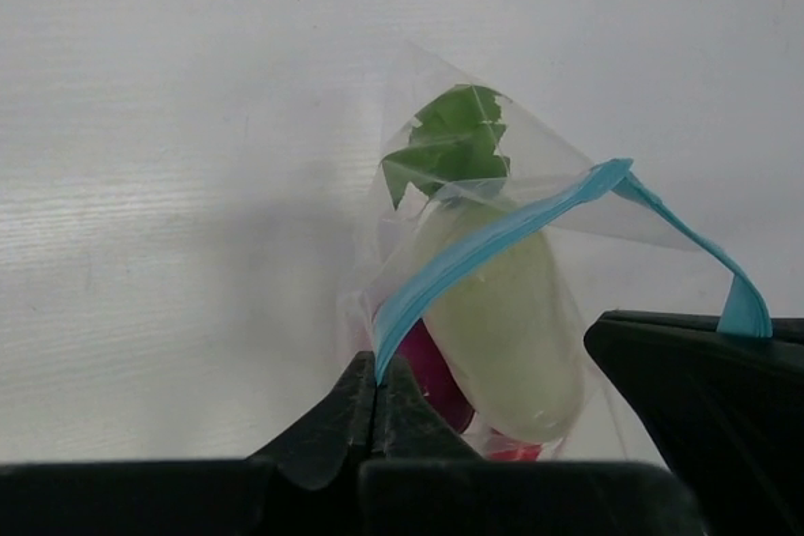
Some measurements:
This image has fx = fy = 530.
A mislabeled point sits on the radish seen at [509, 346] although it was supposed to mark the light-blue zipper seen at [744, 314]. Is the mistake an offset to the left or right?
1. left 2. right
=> 1. left
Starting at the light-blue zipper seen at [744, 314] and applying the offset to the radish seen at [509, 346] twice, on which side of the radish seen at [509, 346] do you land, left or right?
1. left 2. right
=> 1. left
